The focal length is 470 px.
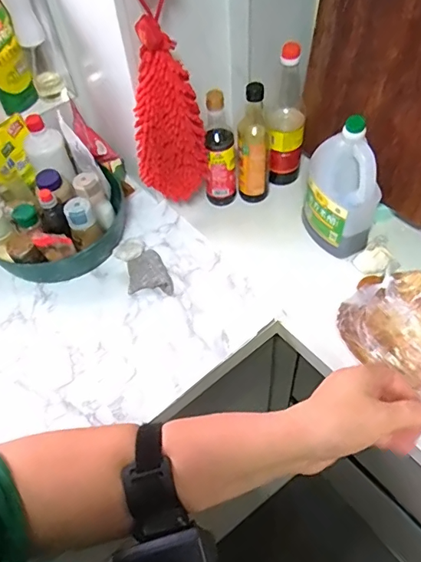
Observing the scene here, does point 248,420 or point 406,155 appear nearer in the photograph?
point 248,420

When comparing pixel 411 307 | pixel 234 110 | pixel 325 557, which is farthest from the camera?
pixel 325 557

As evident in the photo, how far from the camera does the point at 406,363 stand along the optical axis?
737 millimetres

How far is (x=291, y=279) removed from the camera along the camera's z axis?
866mm

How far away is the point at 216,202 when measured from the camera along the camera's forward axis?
0.972 meters

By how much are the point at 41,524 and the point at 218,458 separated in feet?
0.443

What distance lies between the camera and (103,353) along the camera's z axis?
2.632 ft

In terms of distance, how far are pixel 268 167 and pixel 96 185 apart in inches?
13.24

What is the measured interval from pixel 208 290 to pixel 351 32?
1.615 ft

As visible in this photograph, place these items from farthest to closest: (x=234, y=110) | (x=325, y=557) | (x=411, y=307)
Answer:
(x=325, y=557)
(x=234, y=110)
(x=411, y=307)

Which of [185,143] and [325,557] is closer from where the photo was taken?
[185,143]

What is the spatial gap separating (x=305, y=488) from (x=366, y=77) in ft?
3.432

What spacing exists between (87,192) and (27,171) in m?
0.171

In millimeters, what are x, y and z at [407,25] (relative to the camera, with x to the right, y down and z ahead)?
(294, -380, 710)

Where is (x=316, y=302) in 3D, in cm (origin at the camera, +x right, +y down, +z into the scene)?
(18.9, 3.8, 84.0)

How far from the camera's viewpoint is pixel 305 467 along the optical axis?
0.359 metres

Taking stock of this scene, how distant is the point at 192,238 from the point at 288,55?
1.195 feet

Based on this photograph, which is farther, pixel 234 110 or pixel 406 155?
pixel 234 110

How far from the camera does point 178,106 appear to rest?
78.2 cm

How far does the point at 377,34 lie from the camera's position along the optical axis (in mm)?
750

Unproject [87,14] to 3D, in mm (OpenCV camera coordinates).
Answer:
(-230, -498, 887)

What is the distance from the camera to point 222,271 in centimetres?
88.1

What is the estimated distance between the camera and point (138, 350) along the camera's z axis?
2.636ft
